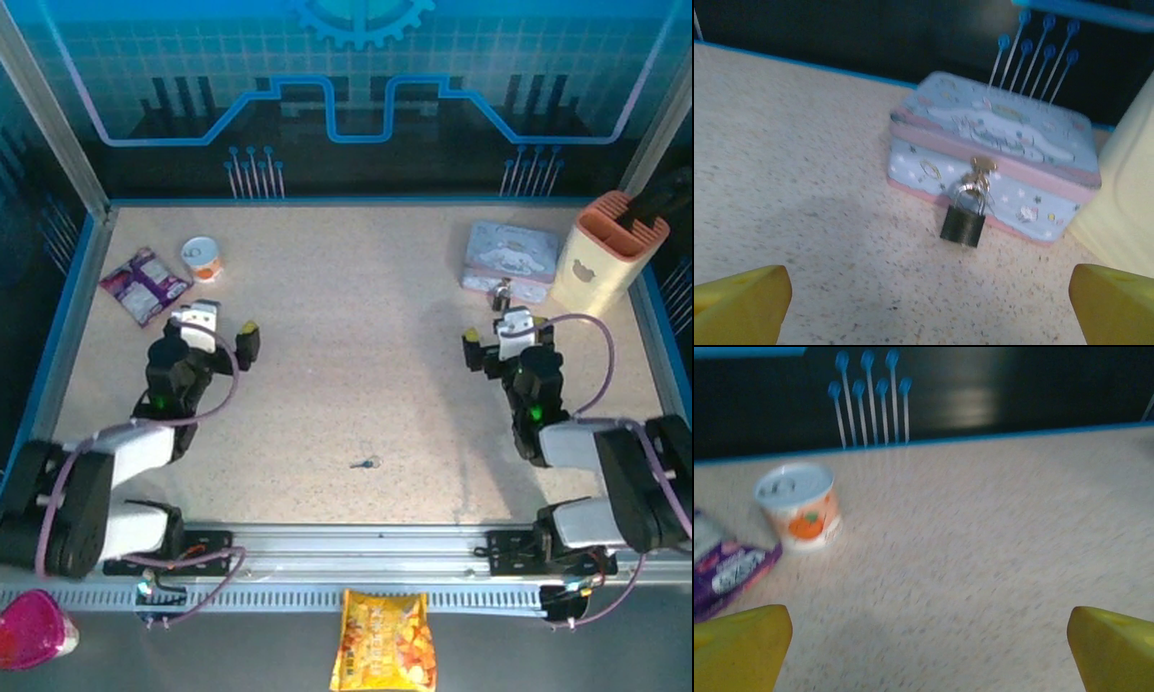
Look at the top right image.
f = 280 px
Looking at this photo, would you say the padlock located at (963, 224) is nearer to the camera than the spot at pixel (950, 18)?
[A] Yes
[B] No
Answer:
A
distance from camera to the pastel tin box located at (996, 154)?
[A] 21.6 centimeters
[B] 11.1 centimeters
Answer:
A
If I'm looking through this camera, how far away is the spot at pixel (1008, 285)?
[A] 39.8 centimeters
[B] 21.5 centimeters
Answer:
B
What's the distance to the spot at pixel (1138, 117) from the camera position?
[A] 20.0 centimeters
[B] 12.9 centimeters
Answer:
A
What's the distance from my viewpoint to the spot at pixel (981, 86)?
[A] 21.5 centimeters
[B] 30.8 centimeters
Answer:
B
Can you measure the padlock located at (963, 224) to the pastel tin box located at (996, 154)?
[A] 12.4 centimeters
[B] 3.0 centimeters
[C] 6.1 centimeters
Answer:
C
